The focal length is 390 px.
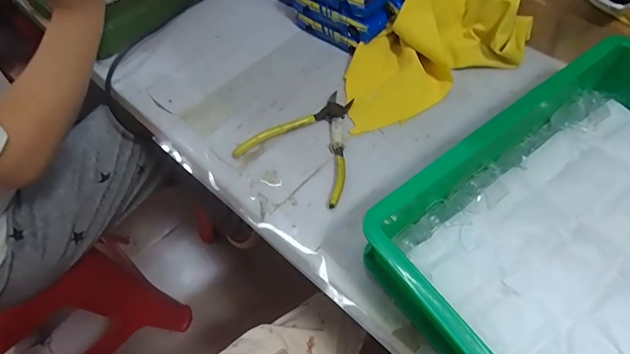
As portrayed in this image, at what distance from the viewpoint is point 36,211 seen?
21.21 inches

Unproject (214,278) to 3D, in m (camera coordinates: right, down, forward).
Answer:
(-0.304, 0.309, 1.186)

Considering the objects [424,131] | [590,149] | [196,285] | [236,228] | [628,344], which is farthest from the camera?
[196,285]

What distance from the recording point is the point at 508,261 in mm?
317

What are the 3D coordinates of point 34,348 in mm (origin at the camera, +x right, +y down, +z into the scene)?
(-759, 464, 1057)

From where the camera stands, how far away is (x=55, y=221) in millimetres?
554

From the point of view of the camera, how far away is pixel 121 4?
21.16 inches

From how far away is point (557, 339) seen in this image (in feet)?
0.94

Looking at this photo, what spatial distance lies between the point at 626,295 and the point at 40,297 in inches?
31.20

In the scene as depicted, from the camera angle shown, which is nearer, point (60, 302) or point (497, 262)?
point (497, 262)

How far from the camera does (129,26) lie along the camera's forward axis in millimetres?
543

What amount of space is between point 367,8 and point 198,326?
1020 mm

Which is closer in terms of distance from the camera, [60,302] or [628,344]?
[628,344]

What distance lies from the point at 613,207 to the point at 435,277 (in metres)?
0.18

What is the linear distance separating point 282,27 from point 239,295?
2.794 feet

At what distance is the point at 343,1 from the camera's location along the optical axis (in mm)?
488

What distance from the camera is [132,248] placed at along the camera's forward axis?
1194 millimetres

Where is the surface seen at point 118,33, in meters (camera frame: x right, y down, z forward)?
(-0.271, -0.197, 0.536)

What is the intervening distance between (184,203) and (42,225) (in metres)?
0.41

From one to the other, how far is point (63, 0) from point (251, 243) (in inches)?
25.24

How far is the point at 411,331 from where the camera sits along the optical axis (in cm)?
34.0

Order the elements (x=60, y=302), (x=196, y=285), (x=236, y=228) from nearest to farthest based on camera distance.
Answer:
(x=60, y=302), (x=236, y=228), (x=196, y=285)

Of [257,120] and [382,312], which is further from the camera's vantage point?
[257,120]
